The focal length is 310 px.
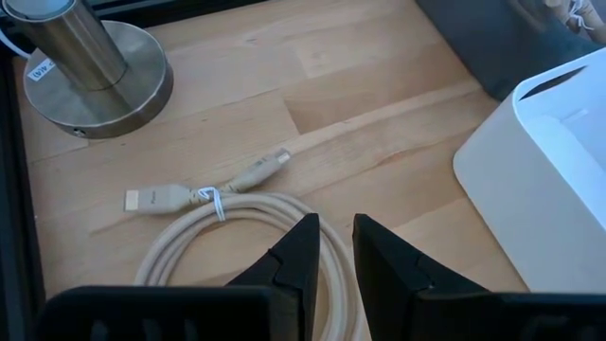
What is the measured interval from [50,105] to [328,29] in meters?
0.236

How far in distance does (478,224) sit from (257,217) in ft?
0.559

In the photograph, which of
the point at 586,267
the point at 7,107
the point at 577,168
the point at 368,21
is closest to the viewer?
the point at 586,267

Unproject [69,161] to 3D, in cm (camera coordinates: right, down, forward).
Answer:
(-17.0, -0.9, 21.8)

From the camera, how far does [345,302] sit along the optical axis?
0.200 metres

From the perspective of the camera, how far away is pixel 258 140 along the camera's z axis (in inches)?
9.53

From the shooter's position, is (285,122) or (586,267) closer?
(586,267)

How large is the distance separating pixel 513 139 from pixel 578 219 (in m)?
0.054

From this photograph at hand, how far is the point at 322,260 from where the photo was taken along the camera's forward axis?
205 mm

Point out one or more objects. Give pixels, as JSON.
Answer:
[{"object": "beige cable", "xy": [223, 213]}]

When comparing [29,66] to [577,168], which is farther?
[577,168]

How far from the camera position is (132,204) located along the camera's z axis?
20.0cm

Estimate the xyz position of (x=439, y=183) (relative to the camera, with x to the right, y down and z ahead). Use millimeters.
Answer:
(108, 8, 247)

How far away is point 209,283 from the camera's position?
20.0 centimetres

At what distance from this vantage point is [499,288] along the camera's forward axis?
220mm

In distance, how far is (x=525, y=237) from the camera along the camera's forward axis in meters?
0.204

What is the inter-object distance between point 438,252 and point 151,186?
0.215m

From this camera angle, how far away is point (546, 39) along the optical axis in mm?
227
